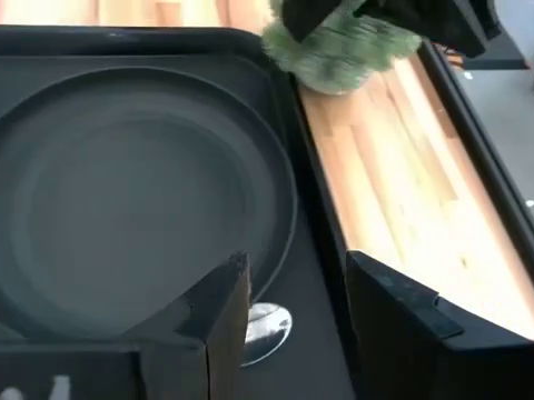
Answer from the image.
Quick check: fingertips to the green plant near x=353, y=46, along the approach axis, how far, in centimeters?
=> 20.6 centimeters
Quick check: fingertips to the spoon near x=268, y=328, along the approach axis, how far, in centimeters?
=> 11.7 centimeters
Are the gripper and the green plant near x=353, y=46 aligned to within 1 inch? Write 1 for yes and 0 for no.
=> 0
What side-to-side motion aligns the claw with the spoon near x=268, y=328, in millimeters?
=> 10 millimeters to the left
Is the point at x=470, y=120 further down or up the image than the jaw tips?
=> up
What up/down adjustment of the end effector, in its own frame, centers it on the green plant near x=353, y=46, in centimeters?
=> 7.1 centimeters up
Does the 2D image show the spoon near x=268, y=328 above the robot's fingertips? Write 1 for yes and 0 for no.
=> 0
